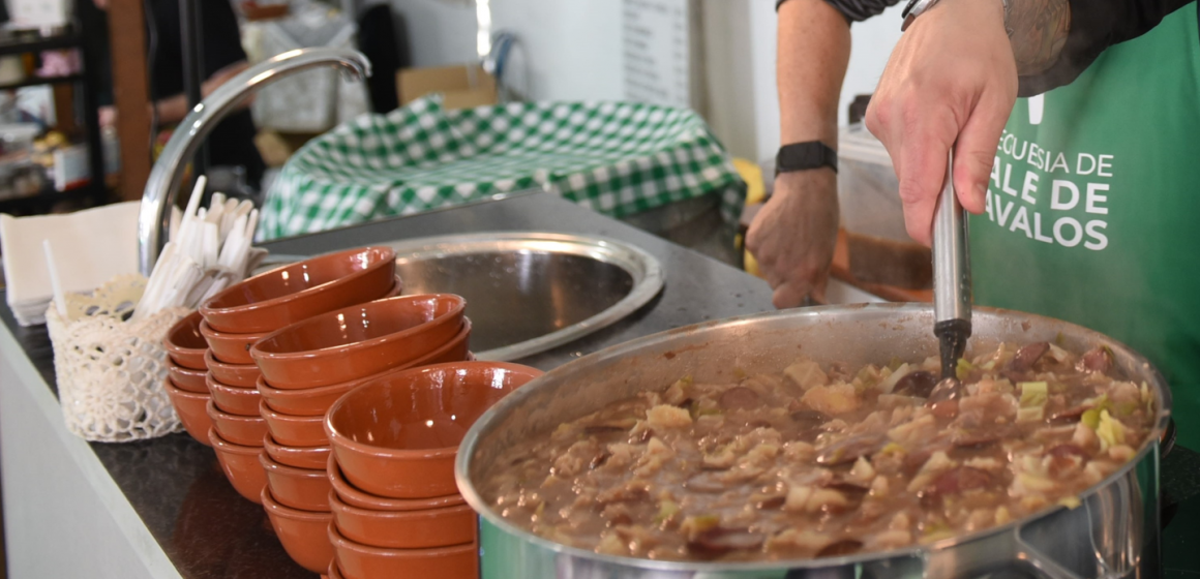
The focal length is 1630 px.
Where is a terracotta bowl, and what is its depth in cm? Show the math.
Position in the image: (415, 425)
Endpoints: (341, 465), (528, 367)
Span in the image = √((528 − 341)² + (465 − 367)²) = 211 px
True span ≈ 12.9 cm
Depth = focal length × true span ÷ span in the image = 1630 × 12.9 ÷ 211 = 99.7 cm
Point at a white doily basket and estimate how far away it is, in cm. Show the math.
Position in the image: (113, 365)
Endpoints: (99, 286), (126, 442)
Span in the image = √((126 − 99)² + (442 − 286)²) = 158 px
True span ≈ 12.2 cm
Depth = focal length × true span ÷ span in the image = 1630 × 12.2 ÷ 158 = 125.9 cm
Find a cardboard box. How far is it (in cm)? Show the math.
Position in the image: (448, 85)
Endpoints: (396, 82), (495, 88)
Span in the image = √((495 − 396)² + (88 − 82)²) = 99 px
True span ≈ 26.0 cm
Depth = focal length × true span ÷ span in the image = 1630 × 26.0 ÷ 99 = 428.1 cm
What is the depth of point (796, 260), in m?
1.561
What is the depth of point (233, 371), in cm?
111.9
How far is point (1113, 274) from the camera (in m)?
1.317
